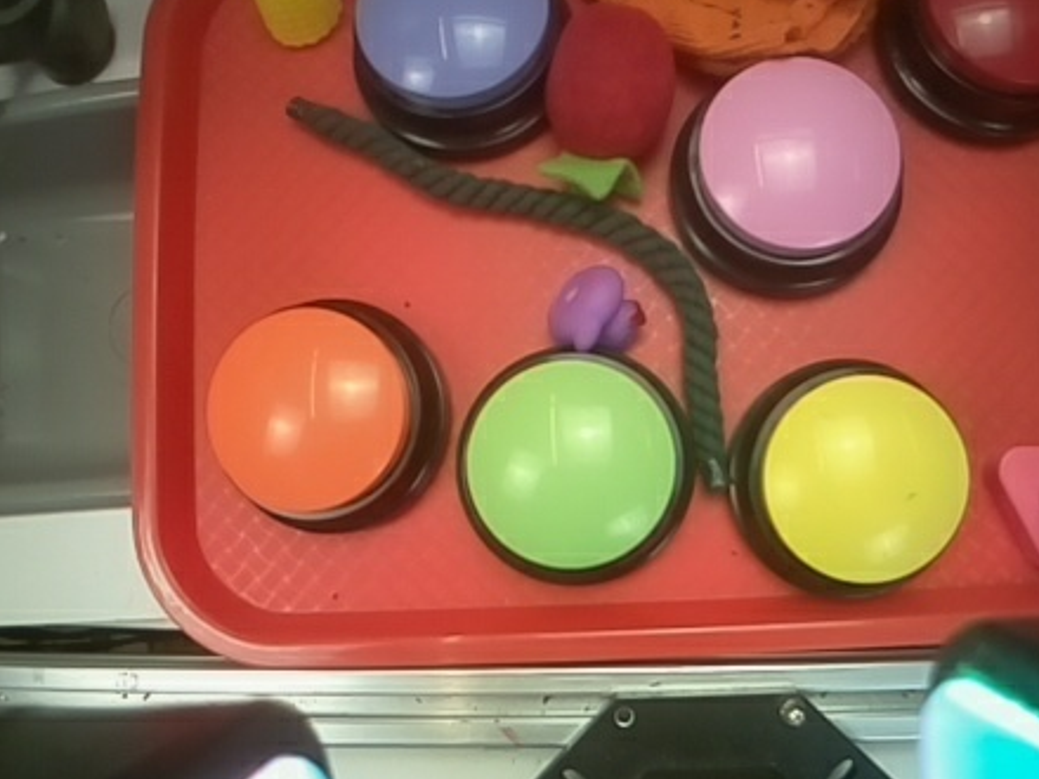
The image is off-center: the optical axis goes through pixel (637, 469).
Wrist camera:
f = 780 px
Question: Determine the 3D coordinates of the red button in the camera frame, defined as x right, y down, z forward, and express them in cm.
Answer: (13.4, -16.7, 26.6)

